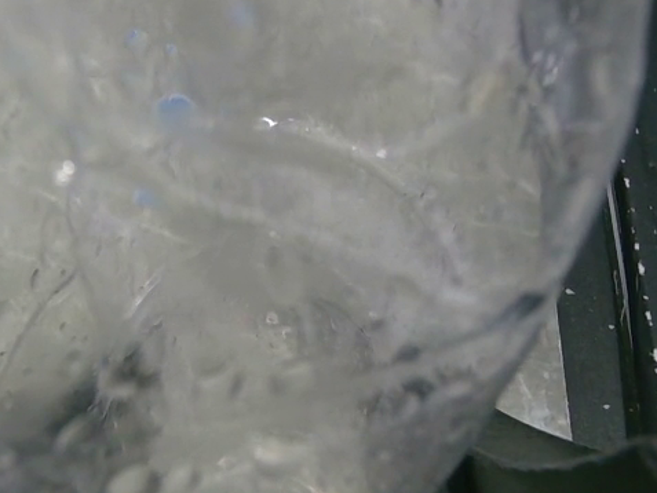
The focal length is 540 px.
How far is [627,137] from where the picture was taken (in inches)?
10.58

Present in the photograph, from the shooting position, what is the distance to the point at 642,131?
26.8 centimetres

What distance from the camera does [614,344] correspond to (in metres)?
0.249

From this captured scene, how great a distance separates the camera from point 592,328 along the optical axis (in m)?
0.251

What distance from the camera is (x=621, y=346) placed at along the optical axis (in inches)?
9.78

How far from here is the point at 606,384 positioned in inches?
9.62

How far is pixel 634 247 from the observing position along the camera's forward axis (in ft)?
0.837

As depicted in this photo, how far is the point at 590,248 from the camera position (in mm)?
261
